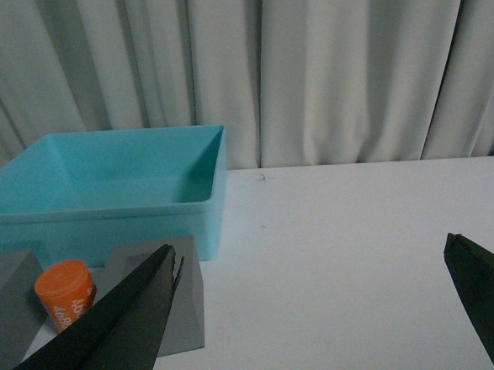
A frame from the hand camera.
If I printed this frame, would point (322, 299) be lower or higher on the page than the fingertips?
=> lower
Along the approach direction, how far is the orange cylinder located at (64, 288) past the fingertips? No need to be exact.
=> 14 cm
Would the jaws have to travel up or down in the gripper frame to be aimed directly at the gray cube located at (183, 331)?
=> down
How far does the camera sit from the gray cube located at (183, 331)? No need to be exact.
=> 33 cm
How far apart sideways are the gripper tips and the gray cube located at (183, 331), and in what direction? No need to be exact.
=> 9 cm left
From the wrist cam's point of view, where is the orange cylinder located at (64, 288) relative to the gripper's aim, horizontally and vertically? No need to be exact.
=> 21 cm left, then 19 cm down
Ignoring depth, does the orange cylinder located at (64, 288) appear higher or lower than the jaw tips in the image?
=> lower
